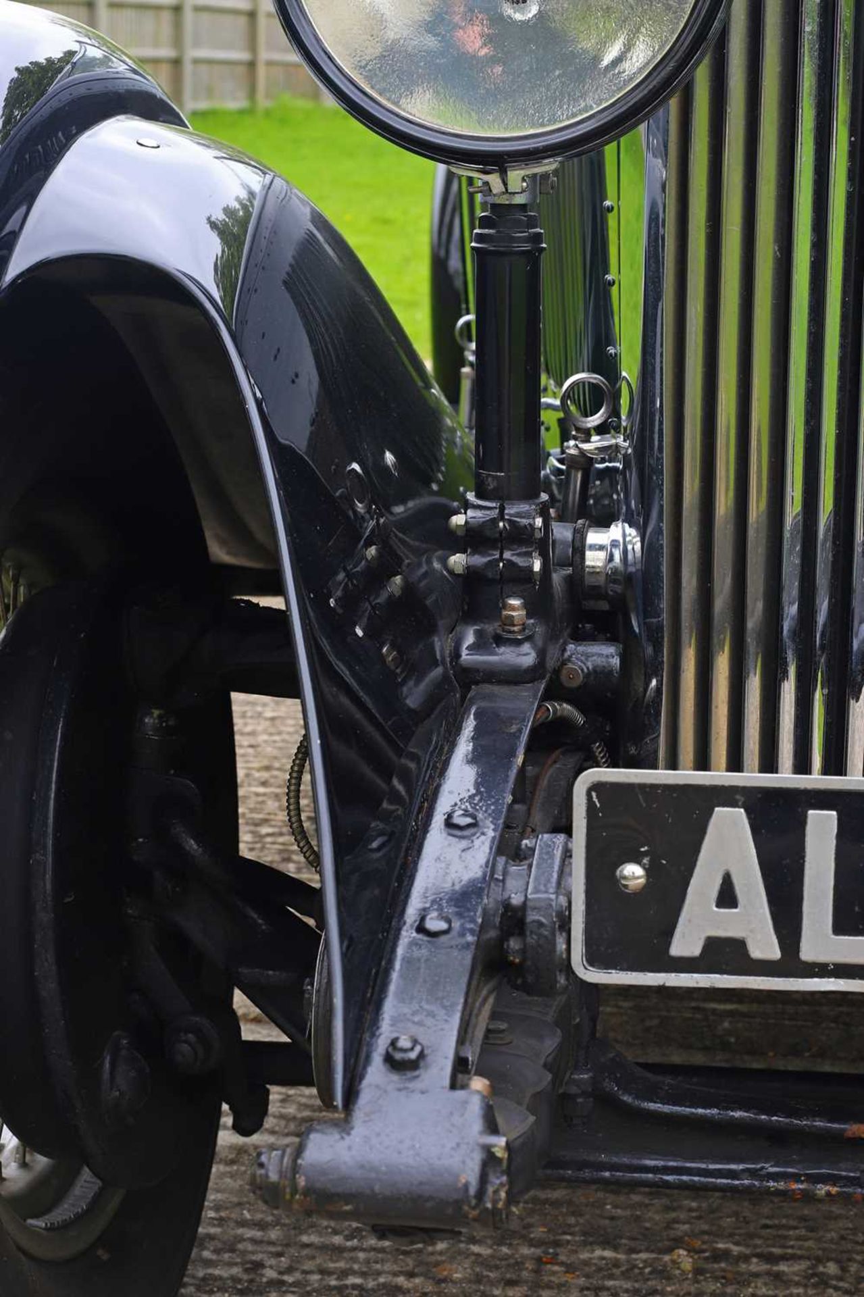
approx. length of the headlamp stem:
0.2 metres
